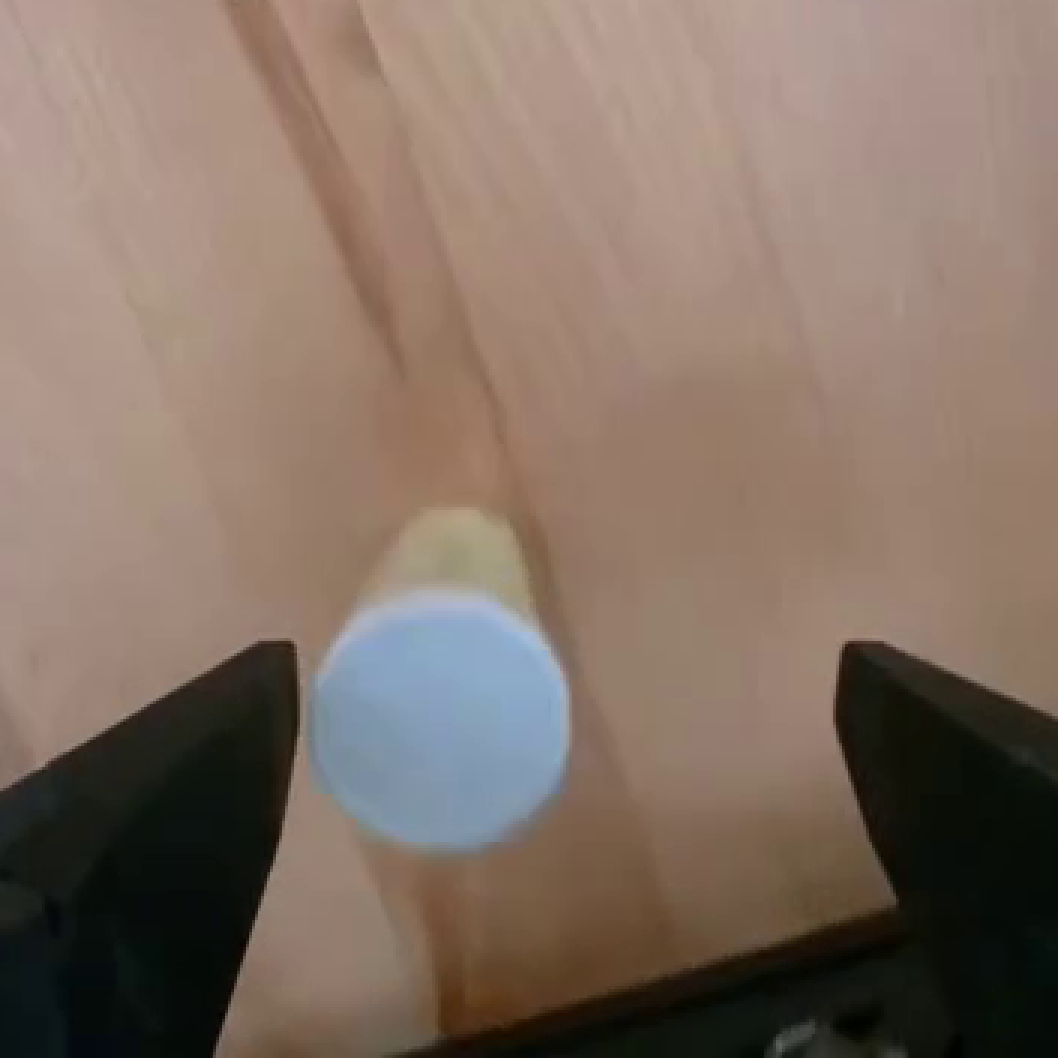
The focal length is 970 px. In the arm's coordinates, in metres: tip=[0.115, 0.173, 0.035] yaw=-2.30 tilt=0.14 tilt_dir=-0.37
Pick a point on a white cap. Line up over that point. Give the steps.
White cap: pixel (445, 714)
Going straight down, the gripper lands at: (586, 574)
Error right in the image ≈ -0.016 m
Error up in the image ≈ 0.003 m
Image right, in the arm's axes = (cos(yaw), sin(yaw)) = (cos(-2.30), sin(-2.30)) = (-0.666, -0.746)
Image up, in the arm's axes = (-sin(yaw), cos(yaw)) = (0.746, -0.666)
Move = error right × image right + error up × image up = -0.016 × (-0.666, -0.746) + 0.003 × (0.746, -0.666) = (0.013, 0.010) m
New position = tip + move = (0.115, 0.173) + (0.013, 0.010) = (0.128, 0.183) m
Distance to move = √(0.013² + 0.010²) = 0.016 m
Lined up before moving (within 0.02 m)? 0.016 < 0.02, so yes
